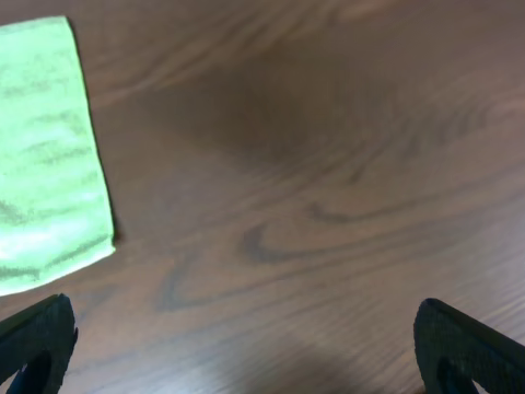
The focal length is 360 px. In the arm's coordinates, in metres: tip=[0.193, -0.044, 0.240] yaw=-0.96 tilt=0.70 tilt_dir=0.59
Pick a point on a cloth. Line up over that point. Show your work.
Cloth: pixel (4, 222)
Going straight down, the gripper lands at: (236, 301)
Gap right in the picture: about -0.225 m
Gap up in the picture: about 0.071 m
Picture right, in the arm's axes = (cos(yaw), sin(yaw)) = (cos(-0.96), sin(-0.96)) = (0.574, -0.819)
Picture up, in the arm's axes = (-sin(yaw), cos(yaw)) = (0.819, 0.574)
Move = gap right * picture right + gap up * picture up = -0.225 * (0.574, -0.819) + 0.071 * (0.819, 0.574) = (-0.071, 0.225) m
Target = tip + move = (0.193, -0.044) + (-0.071, 0.225) = (0.122, 0.181) m
Distance to move = sqrt((-0.071)^2 + 0.225^2) = 0.236 m
Already lined up (within 0.02 m)? 0.236 >= 0.02, so no
